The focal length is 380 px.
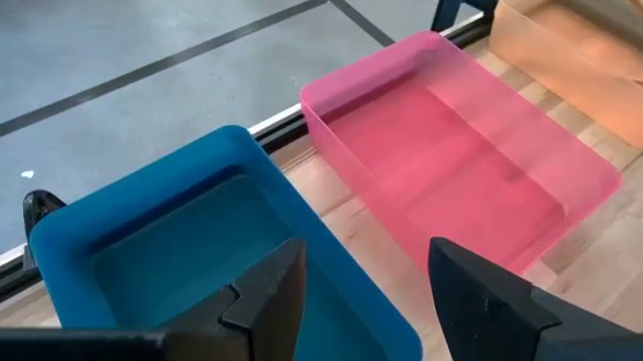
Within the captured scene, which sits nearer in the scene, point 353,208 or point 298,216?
point 298,216

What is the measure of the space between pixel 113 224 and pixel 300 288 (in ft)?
1.015

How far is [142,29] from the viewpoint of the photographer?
195.0cm

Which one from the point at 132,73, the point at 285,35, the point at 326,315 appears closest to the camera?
the point at 326,315

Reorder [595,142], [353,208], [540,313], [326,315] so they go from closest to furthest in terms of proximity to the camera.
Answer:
[540,313], [326,315], [353,208], [595,142]

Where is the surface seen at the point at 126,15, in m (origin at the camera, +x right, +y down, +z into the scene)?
(-1.017, -0.862, 2.014)

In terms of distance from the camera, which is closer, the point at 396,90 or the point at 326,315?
the point at 326,315

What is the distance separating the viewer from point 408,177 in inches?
15.43

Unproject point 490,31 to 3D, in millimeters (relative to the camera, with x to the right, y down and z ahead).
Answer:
(237, -209, 517)

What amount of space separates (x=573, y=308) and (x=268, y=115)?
63.22 inches

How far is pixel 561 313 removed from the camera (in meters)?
0.062

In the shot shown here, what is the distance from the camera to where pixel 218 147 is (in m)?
0.361

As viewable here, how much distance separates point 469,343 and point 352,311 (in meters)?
0.249

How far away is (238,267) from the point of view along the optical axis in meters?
0.340

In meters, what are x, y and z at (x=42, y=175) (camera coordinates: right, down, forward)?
(-1.056, -0.017, 1.457)

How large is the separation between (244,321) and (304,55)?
1893 millimetres

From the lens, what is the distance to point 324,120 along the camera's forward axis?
0.426 metres

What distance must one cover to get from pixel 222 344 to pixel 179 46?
207.1 cm

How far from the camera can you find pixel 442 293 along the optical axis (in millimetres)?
92

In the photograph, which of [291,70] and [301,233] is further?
[291,70]

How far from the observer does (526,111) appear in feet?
1.209

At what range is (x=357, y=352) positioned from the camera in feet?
0.980

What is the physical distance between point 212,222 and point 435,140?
0.838ft
